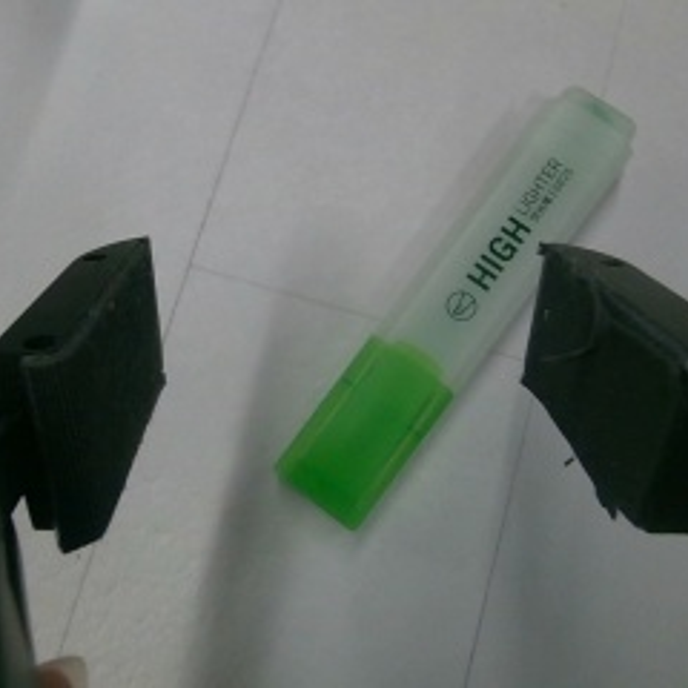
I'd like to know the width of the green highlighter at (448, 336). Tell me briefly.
Somewhere near 0.9 in.
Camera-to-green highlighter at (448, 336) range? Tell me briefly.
5.6 in.
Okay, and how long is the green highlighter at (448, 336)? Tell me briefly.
Maybe 4.6 in.
